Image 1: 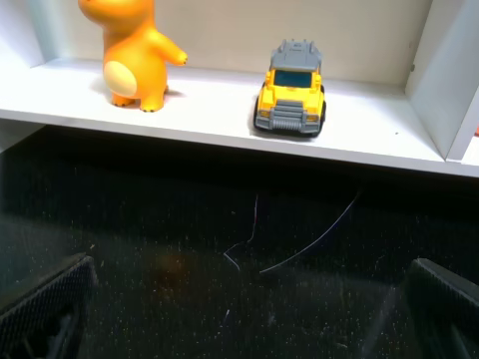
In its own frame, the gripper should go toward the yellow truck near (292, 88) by 3.8 cm to the right and 2.3 cm up.
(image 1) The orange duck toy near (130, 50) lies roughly 28.0 cm from the fingertips.
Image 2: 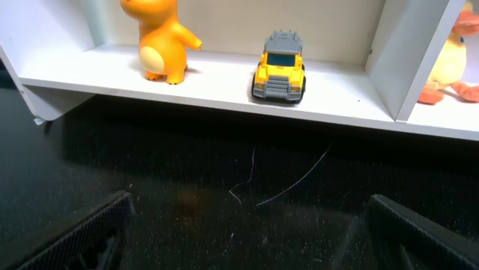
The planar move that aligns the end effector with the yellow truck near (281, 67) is 3.8 cm to the right and 2.1 cm up.
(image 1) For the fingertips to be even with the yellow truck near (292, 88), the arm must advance 20.7 cm.
